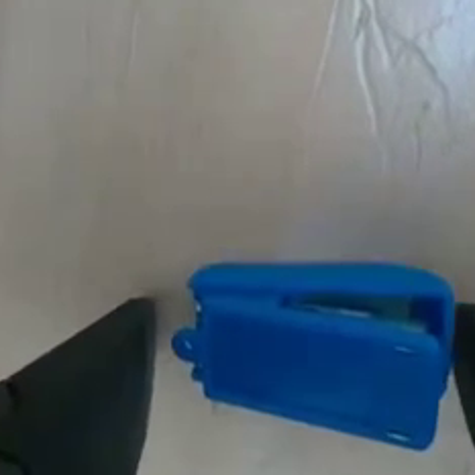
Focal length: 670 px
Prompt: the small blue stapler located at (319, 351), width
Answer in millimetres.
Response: 24 mm

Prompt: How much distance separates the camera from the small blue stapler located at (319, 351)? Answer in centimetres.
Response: 9.1 cm

